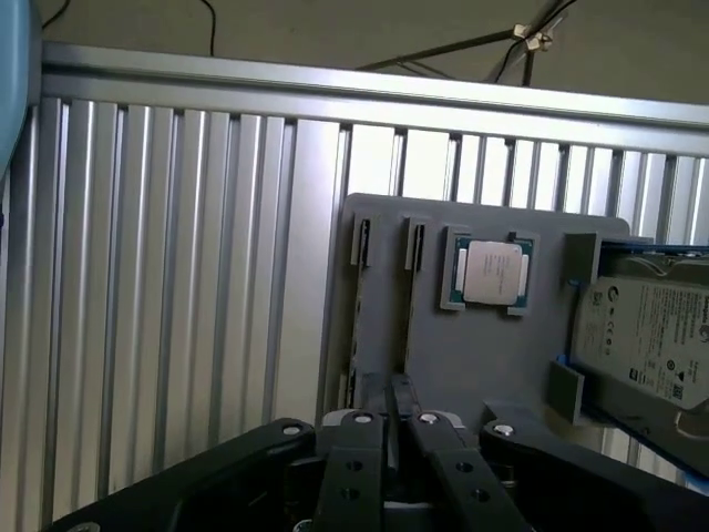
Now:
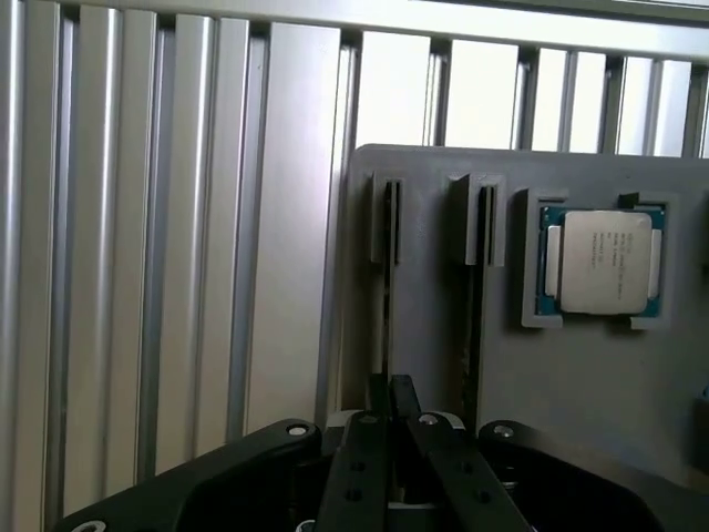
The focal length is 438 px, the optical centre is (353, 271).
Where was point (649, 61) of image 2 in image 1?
[532, 142]
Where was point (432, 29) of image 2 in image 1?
[396, 122]
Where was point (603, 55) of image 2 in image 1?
[502, 139]
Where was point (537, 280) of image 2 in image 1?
[452, 281]
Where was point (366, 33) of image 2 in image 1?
[355, 125]
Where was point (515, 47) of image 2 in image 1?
[447, 133]
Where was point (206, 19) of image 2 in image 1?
[258, 117]
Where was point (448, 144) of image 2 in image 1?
[403, 195]
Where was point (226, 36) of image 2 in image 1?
[270, 127]
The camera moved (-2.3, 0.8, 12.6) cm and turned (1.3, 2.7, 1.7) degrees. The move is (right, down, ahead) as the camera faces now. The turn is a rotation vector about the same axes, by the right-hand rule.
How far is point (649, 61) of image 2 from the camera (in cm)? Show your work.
Same point in image 1: (532, 142)
Lens distortion: small
Corrected for the turn = (532, 142) rotated by (-1.3, -2.7, -1.7) degrees = (504, 150)
Disparity in x = 504 - 649 = -145 px
Pixels from centre = 504 - 353 = 151 px
Depth = (focal length * move right - pixels from centre * move ahead) / disparity = (438 * (-2.3) - 151 * 12.6) / (-145) = (-1007.4 - 1902.6) / (-145) = -2910 / (-145) = 20.1 cm
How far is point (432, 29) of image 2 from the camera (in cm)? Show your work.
Same point in image 1: (396, 122)
Lens distortion: small
Corrected for the turn = (396, 122) rotated by (-1.3, -2.7, -1.7) degrees = (371, 133)
Disparity in y = 133 - 29 = 104 px
Pixels from centre = 133 - 271 = -138 px
Depth = (focal length * move down - pixels from centre * move ahead) / disparity = (438 * 0.8 - (-138) * 12.6) / 104 = (350.4 - (-1738.8)) / 104 = 2089.2 / 104 = 20.1 cm
